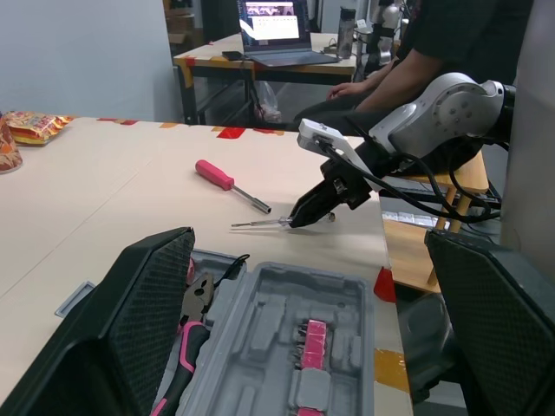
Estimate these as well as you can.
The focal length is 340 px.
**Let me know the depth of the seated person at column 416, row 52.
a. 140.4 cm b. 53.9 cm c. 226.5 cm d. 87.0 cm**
d

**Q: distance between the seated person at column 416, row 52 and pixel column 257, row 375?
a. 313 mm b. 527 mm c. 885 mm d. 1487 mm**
c

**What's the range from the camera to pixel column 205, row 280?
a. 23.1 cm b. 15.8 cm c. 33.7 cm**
c

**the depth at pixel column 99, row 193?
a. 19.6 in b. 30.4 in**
a

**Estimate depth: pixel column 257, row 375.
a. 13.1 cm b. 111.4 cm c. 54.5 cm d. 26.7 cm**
d

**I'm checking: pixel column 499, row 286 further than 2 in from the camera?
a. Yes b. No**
a

